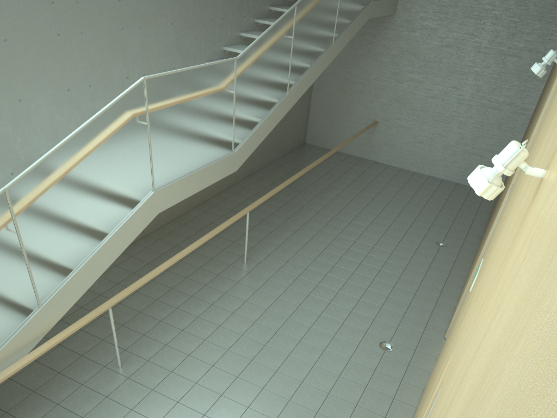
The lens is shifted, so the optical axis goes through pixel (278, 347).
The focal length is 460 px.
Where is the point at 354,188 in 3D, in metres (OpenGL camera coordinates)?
(1.57, 3.30, -9.57)

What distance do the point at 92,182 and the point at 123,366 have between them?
6.49ft

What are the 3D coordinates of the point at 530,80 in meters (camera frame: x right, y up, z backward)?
(4.80, 5.07, -8.79)

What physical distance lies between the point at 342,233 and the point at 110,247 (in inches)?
182

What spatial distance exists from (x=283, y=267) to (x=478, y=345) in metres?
5.74

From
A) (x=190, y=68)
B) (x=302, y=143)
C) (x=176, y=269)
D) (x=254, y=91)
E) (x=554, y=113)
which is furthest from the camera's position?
(x=302, y=143)

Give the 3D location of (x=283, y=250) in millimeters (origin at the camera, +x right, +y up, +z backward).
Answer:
(82, 1543, -7331)

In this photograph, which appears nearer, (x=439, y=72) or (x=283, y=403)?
(x=283, y=403)

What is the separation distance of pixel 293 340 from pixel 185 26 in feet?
15.1

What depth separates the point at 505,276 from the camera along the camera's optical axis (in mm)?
1380

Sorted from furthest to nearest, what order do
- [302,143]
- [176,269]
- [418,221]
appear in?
[302,143], [418,221], [176,269]

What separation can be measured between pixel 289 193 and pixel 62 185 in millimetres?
5971

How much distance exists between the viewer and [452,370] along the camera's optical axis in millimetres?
1998

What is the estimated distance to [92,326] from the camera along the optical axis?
551cm

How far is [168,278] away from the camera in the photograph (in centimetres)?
642

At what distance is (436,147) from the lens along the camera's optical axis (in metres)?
10.2

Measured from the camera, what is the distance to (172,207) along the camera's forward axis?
758 centimetres

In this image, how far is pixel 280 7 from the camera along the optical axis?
8.02 m

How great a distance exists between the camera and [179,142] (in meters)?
4.73

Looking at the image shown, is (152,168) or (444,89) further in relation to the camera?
(444,89)

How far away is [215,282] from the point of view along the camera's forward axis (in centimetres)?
646

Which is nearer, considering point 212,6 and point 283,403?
point 283,403

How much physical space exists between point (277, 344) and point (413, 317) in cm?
201
